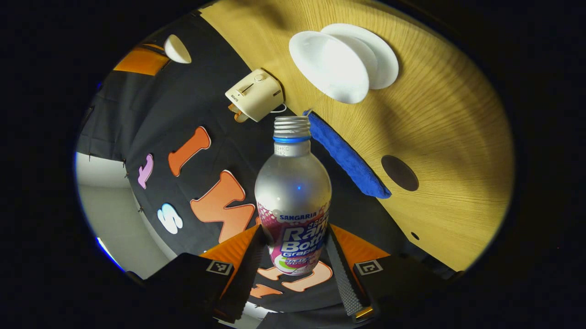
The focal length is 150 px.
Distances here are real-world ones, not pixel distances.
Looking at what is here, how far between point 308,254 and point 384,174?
0.274m

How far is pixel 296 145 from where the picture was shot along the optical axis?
92 millimetres

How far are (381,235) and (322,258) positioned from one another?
27.9 centimetres

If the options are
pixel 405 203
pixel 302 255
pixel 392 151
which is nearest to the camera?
pixel 302 255

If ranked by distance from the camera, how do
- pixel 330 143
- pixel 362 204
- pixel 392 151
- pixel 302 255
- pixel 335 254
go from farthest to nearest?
pixel 362 204 → pixel 330 143 → pixel 392 151 → pixel 302 255 → pixel 335 254

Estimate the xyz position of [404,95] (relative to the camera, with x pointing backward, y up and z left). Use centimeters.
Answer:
(-9.3, 7.7, -10.7)

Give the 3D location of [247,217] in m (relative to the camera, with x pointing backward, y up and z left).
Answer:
(-0.537, -0.235, 0.180)

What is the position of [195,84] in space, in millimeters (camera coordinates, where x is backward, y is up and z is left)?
(-484, 454, 474)

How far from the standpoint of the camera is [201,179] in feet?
1.872

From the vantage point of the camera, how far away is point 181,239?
1.891 feet

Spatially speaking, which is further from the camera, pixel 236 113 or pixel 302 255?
pixel 236 113

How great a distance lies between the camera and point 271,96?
44.5 cm

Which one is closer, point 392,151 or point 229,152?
point 392,151

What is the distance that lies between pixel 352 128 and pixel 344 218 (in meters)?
0.404

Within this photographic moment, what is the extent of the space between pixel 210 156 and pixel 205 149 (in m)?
0.047

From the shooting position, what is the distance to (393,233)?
0.471 metres

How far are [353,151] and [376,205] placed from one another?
1.062 feet

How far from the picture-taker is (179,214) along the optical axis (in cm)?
57.7

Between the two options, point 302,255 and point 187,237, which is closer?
point 302,255

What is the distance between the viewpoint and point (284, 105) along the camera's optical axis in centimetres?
62.1

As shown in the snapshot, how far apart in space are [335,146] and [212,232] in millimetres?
672

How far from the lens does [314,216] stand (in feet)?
0.304

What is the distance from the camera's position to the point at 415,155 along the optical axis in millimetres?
145
